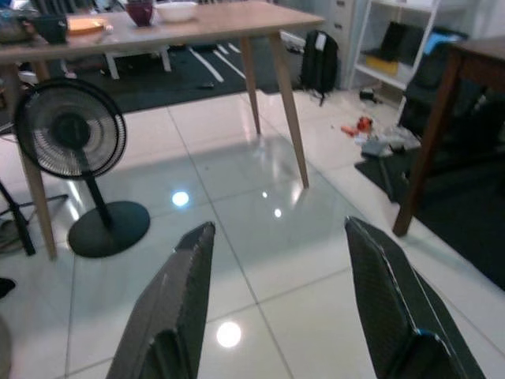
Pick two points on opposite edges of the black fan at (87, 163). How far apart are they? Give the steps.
Actual span ≈ 58.5 cm
Endpoints: (46, 80), (128, 246)
Span in pixels = √((128 - 46)² + (246 - 80)²) = 185 px
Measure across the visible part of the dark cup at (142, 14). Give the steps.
Actual span ≈ 6.8 cm
Endpoints: (129, 14), (151, 14)
Span in pixels = 151 - 129 = 22 px
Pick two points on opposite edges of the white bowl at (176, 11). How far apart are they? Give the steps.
Actual span ≈ 12.7 cm
Endpoints: (157, 11), (195, 11)
Span in pixels = 195 - 157 = 38 px
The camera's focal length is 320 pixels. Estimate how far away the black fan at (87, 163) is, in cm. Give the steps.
Depth = focal length × actual span / span in pixels = 320 × 58.5 / 185 = 101.2 cm
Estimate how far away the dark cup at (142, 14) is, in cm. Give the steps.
Depth = focal length × actual span / span in pixels = 320 × 6.8 / 22 = 98.9 cm
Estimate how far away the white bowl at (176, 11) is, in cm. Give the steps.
Depth = focal length × actual span / span in pixels = 320 × 12.7 / 38 = 106.9 cm
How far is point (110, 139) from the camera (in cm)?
102.9
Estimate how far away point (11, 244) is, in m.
1.156
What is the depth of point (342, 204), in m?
1.308
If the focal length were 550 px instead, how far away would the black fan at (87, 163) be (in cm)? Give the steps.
Depth = focal length × actual span / span in pixels = 550 × 58.5 / 185 = 173.9 cm
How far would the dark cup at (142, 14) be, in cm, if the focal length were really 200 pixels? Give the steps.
Depth = focal length × actual span / span in pixels = 200 × 6.8 / 22 = 61.8 cm
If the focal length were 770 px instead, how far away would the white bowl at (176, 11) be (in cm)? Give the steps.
Depth = focal length × actual span / span in pixels = 770 × 12.7 / 38 = 257.3 cm
